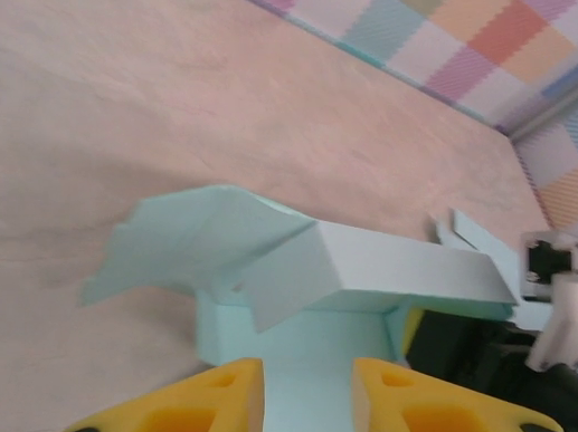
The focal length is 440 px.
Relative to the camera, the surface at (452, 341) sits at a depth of 10.4 inches.
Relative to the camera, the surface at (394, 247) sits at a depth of 8.8 inches.
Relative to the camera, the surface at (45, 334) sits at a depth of 9.1 inches.
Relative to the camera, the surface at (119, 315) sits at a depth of 10.1 inches.
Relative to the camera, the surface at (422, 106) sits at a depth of 25.1 inches.
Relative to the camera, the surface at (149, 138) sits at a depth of 13.1 inches.
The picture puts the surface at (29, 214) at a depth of 10.1 inches.
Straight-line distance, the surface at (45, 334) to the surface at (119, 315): 1.5 inches.
